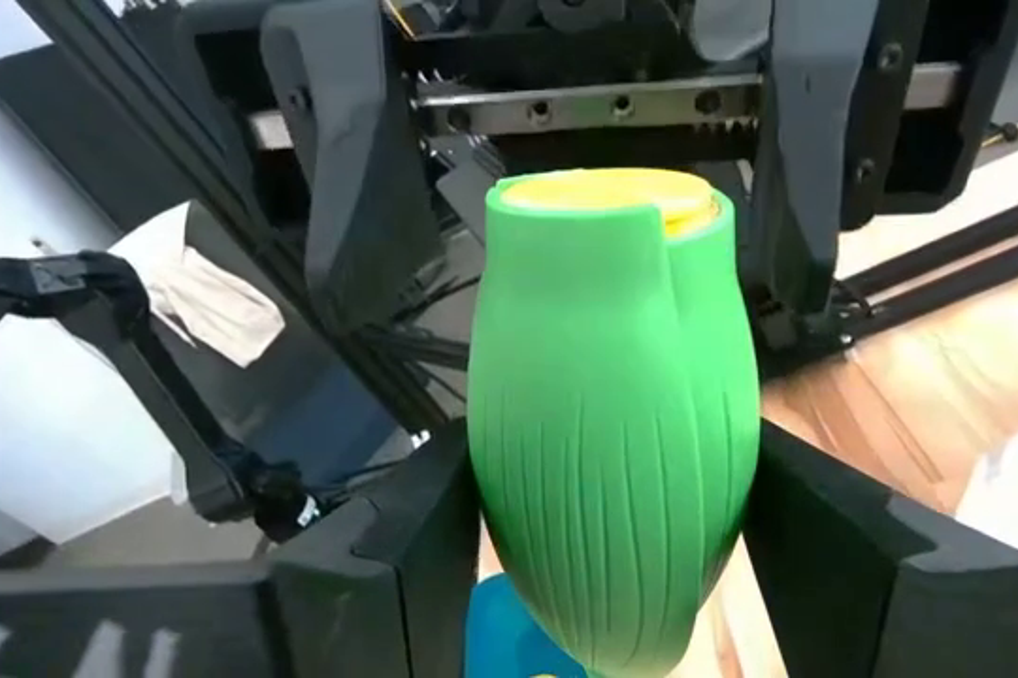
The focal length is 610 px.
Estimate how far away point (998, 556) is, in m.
0.061
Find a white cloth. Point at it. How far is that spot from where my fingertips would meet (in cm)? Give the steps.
Where the fingertips would meet: at (616, 442), depth: about 10.9 cm
White cloth: at (208, 302), depth: about 162.8 cm
Ahead = object depth - fingertip depth = 162.8 - 10.9 = 151.9 cm
Right of the fingertips: about -94.9 cm
Down from the fingertips: about -11.6 cm
Total distance = sqrt(ahead^2 + right^2 + down^2) = sqrt(151.9^2 + (-94.9)^2 + (-11.6)^2) = 179.5 cm
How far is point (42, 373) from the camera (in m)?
2.601
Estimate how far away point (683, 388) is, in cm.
7.5
